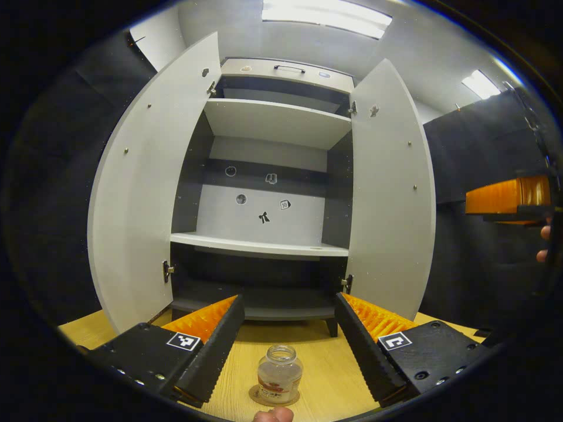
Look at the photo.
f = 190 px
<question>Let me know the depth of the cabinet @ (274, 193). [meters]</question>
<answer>0.71 m</answer>
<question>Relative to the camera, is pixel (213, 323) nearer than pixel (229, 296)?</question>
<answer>Yep</answer>
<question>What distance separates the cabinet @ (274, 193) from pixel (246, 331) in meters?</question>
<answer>0.55 m</answer>
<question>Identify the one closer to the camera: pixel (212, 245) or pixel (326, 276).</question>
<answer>Pixel (212, 245)</answer>
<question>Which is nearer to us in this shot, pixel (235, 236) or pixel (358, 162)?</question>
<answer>Pixel (358, 162)</answer>
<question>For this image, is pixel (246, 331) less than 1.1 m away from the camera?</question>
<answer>Yep</answer>
